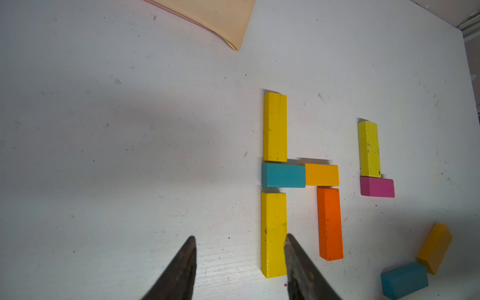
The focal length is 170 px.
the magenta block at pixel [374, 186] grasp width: 1.1 inches
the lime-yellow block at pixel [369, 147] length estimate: 3.5 inches
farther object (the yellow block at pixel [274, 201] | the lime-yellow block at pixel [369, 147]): the lime-yellow block
